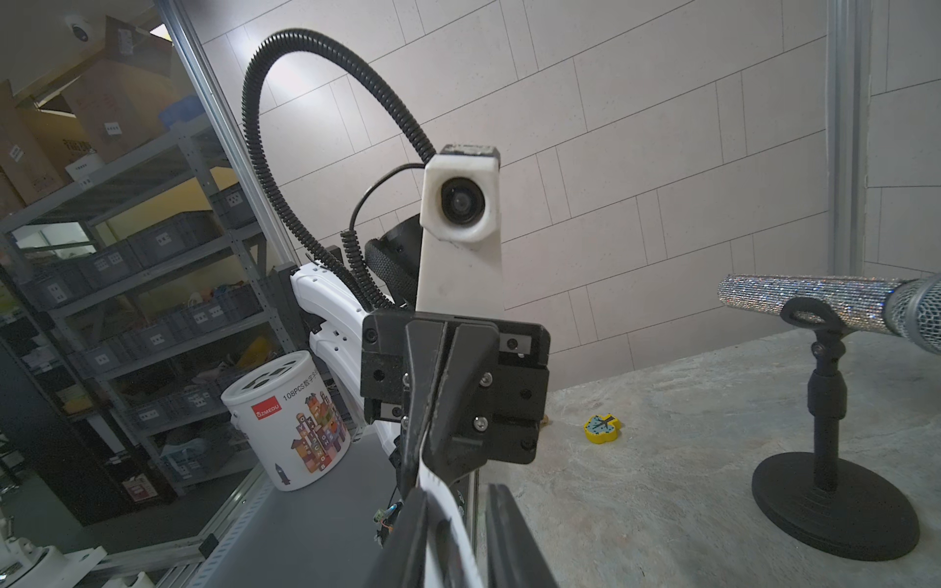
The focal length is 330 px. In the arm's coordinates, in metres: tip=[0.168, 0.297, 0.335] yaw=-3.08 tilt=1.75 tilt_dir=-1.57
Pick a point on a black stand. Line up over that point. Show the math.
Black stand: at (827, 407)
Going straight down, the gripper lands: below the image
Offset right in the image ≈ 0.298 m
Offset up in the image ≈ 0.194 m
Image right, in the arm's axes = (cos(yaw), sin(yaw)) = (cos(-3.08), sin(-3.08)) = (-0.998, -0.062)
Image up, in the arm's axes = (-sin(yaw), cos(yaw)) = (0.062, -0.998)
Move = offset right · image right + offset up · image up = 0.298 · (-0.998, -0.062) + 0.194 · (0.062, -0.998) = (-0.285, -0.212) m
Target = tip + move = (0.168, 0.297) + (-0.285, -0.212) = (-0.117, 0.085) m
Distance to move = √((-0.285)² + (-0.212)²) = 0.355 m
Lined up before moving (within 0.02 m)? 0.355 ≥ 0.02, so no
